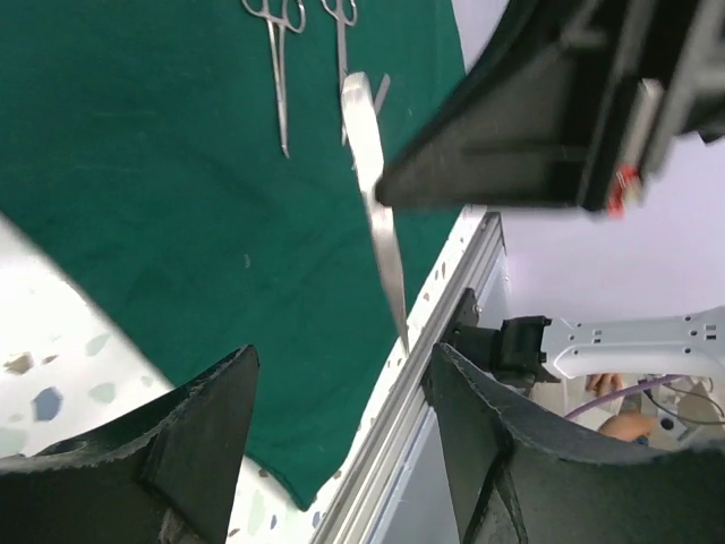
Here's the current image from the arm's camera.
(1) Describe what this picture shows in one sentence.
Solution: A robot gripper holds a slim metal instrument above a table with a dark green cloth, where more metal instruments with looped handles lie.
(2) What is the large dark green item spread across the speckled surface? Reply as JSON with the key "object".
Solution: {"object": "cloth"}
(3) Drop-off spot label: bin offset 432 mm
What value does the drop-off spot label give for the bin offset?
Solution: 432 mm
(4) If I'm looking through this camera, how far away is the thin instrument near (x=380, y=227)? [mm]
Solution: Close to 176 millimetres.
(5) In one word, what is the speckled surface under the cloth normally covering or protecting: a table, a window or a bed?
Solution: Table
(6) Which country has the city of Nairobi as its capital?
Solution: Kenya
